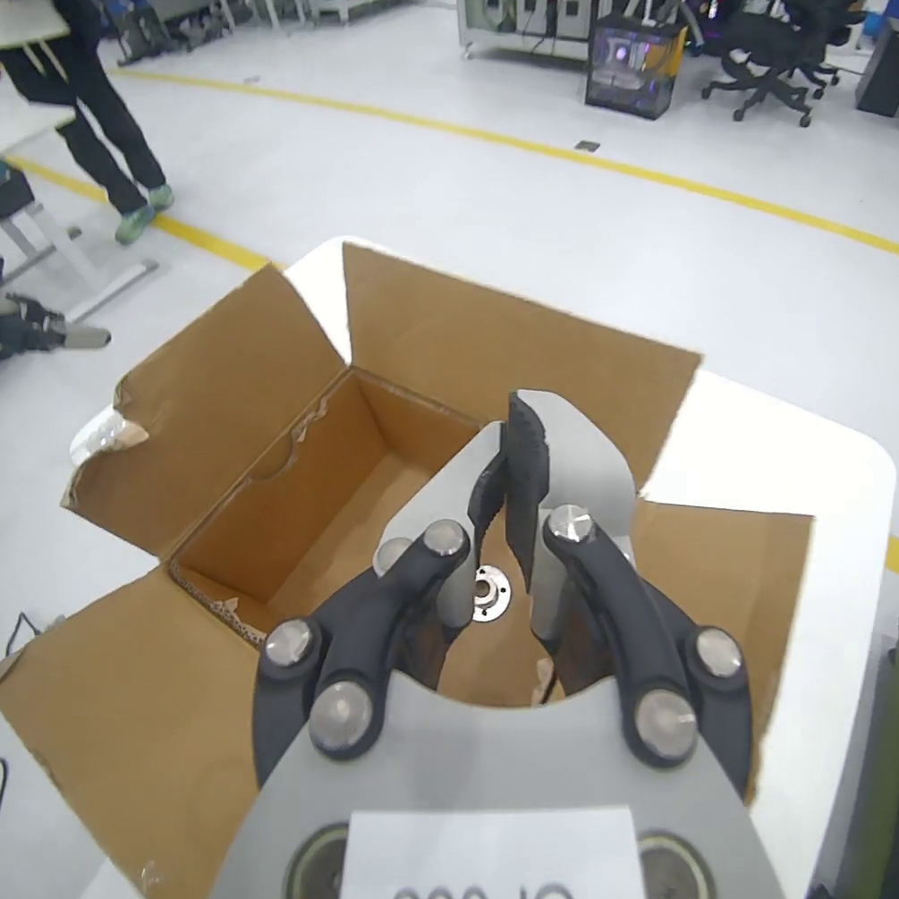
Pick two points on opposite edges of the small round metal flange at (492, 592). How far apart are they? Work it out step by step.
Physical span ≈ 5.5 cm
Edge pixels: (491, 621), (494, 567)
Span in the image = √((494 − 491)² + (621 − 567)²) = 54 px
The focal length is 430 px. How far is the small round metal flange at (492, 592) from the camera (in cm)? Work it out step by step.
Distance = focal length × physical span ÷ span in the image = 430 × 5.5 ÷ 54 = 43.8 cm
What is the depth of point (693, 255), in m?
1.733
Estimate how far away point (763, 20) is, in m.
2.254
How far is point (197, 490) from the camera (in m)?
0.340
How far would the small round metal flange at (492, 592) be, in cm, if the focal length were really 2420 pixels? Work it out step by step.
Distance = focal length × physical span ÷ span in the image = 2420 × 5.5 ÷ 54 = 246.5 cm
